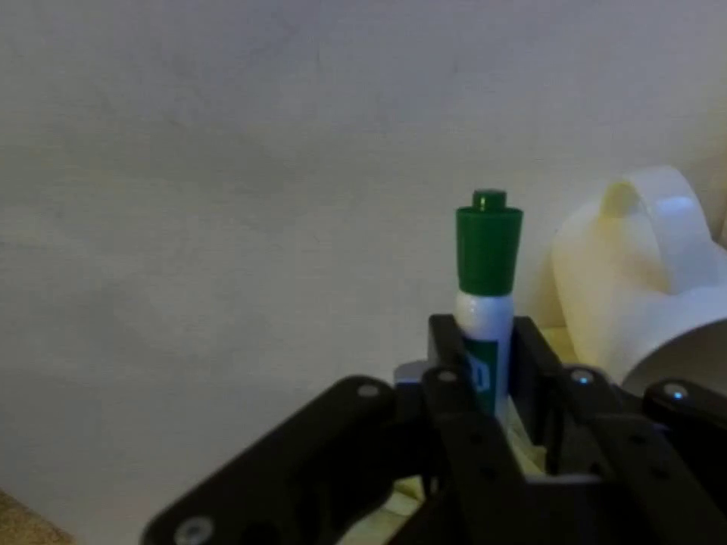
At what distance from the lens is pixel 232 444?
0.374 metres

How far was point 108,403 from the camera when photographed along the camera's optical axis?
0.346 meters

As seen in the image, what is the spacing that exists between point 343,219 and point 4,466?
11.58 inches

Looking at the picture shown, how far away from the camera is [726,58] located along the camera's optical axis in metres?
0.237

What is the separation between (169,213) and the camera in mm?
271

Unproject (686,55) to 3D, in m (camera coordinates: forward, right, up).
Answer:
(0.236, 0.139, 0.094)

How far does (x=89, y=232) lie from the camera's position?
0.275 meters

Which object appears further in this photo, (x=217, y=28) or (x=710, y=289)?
(x=217, y=28)

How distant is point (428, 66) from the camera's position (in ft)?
0.770

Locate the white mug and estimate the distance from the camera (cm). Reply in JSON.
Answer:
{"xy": [603, 295], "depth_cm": 22.5}

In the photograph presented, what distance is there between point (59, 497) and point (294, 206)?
294 millimetres

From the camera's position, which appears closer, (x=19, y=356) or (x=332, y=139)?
(x=332, y=139)

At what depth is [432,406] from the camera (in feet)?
0.374

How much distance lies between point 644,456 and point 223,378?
0.919ft

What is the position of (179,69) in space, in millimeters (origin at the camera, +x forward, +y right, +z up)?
(232, -75, 84)

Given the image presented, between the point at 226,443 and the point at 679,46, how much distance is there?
0.339 meters

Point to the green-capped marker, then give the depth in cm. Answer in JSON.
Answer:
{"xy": [488, 250], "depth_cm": 14.8}

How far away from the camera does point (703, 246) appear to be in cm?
19.0

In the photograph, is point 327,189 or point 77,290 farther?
point 77,290
